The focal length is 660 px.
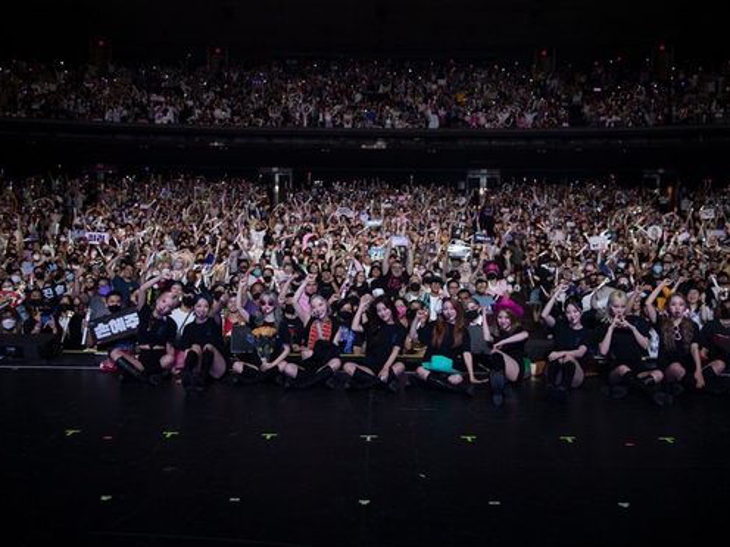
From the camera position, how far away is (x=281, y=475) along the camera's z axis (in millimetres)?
5430

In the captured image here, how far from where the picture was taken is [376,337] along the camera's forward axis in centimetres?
835

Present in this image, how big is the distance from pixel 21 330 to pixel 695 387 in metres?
9.39

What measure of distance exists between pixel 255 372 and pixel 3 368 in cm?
365

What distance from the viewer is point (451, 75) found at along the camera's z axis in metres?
25.7

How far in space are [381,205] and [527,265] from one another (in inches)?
260

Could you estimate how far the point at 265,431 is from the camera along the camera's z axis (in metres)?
6.54

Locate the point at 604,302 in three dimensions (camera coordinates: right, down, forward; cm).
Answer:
(374, 45, 1032)

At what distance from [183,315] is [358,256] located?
13.7ft

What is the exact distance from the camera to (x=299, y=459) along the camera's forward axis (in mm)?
5803

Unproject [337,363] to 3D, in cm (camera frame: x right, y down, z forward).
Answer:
(-33, 110, 807)

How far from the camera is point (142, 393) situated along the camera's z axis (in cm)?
790

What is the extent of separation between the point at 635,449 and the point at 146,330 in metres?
5.70

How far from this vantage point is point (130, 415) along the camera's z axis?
7.04 meters

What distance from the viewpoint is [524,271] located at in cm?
1413

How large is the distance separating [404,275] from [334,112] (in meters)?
13.4

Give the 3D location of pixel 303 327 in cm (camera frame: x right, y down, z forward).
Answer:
(-82, 72, 898)

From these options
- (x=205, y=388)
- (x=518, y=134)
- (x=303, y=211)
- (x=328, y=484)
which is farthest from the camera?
(x=518, y=134)

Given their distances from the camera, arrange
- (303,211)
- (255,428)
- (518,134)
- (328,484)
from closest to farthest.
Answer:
(328,484) → (255,428) → (303,211) → (518,134)

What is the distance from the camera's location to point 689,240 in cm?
1448

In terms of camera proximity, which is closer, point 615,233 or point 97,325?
point 97,325

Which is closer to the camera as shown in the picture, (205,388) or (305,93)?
(205,388)

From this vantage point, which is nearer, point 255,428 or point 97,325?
point 255,428
